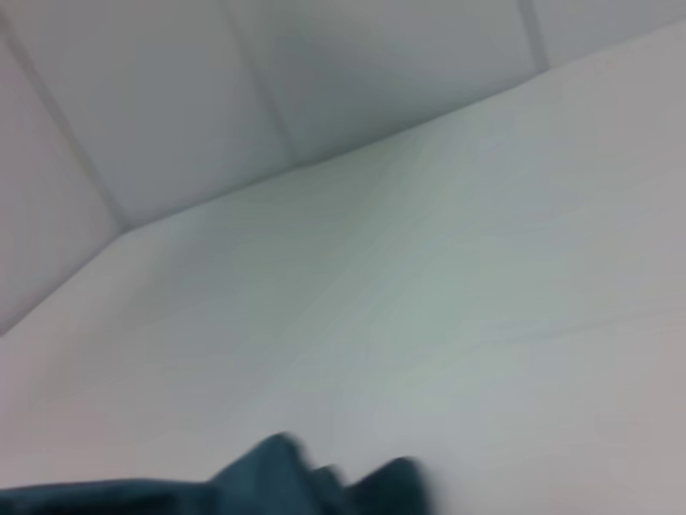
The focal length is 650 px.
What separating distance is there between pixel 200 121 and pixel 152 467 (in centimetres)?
73.4

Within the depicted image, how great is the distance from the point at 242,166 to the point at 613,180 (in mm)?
702

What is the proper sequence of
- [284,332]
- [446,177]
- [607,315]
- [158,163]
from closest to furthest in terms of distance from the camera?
1. [607,315]
2. [284,332]
3. [446,177]
4. [158,163]

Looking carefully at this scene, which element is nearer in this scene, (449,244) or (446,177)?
(449,244)

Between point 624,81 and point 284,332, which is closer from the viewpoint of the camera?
point 284,332

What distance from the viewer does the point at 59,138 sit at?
1.11 meters

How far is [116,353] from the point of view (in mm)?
680

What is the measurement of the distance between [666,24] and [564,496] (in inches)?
27.95

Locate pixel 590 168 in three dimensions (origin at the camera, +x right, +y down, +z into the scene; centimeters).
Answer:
(20.5, -7.8, 55.6)

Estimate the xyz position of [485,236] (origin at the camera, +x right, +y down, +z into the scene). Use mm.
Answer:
(111, -20, 532)

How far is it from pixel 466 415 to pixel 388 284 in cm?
19.8

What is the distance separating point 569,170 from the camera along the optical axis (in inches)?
22.54

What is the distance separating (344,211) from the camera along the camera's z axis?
2.474ft

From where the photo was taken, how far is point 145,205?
1.21m

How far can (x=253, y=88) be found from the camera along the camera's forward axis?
1.01m

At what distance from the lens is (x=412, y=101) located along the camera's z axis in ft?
3.06

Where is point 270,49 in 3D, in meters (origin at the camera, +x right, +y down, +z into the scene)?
(-0.115, -0.310, 0.962)

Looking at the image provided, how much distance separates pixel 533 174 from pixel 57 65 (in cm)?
86.6

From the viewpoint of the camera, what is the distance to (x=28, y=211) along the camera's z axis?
3.423ft

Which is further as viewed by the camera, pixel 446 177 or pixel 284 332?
pixel 446 177

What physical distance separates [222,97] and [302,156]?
6.14 inches

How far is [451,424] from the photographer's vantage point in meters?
0.35

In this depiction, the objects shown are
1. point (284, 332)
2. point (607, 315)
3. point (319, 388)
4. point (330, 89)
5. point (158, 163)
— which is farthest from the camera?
point (158, 163)
